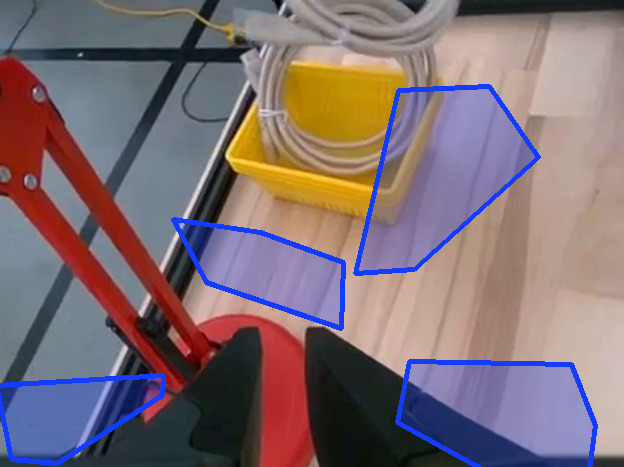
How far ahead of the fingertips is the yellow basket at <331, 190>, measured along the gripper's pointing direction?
314 mm.
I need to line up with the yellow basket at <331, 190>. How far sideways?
Right by 63 mm.
